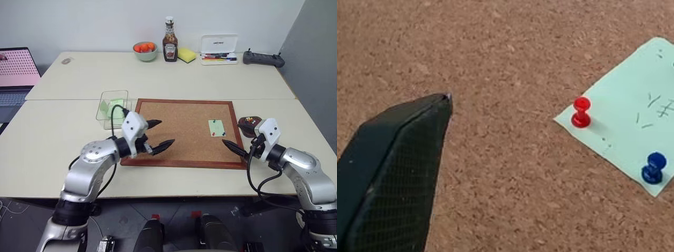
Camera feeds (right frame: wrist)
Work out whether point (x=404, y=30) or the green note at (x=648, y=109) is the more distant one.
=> I think point (x=404, y=30).
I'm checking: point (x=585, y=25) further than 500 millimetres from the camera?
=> no
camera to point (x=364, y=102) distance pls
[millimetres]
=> Maybe 193 millimetres.
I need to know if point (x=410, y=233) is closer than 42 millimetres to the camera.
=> no
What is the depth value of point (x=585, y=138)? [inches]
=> The camera is 7.1 inches from point (x=585, y=138).
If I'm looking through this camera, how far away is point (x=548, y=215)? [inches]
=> I'd estimate 6.3 inches.
